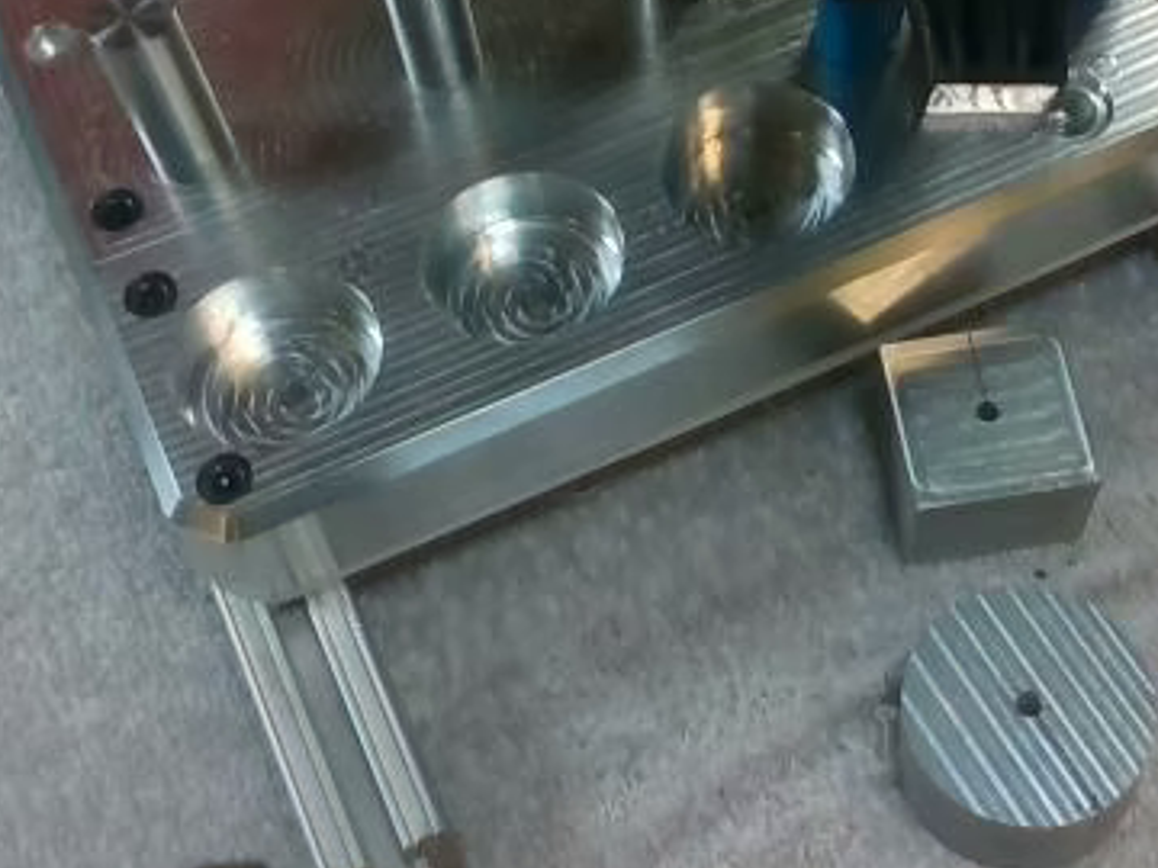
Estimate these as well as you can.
[request] To set a sponge in the opposite half of the image from the round grey puck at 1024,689, should the robot put it in the right or left half?
a. left
b. right
[reply] a
[request] If y coordinates were measured upward from the bottom edge of the photo, which of the square block at 989,448 or the round grey puck would have the larger y?
a. the square block
b. the round grey puck
[reply] a
[request] Suppose the left side of the image were blacked out. Would the round grey puck be hidden?
a. yes
b. no
[reply] b
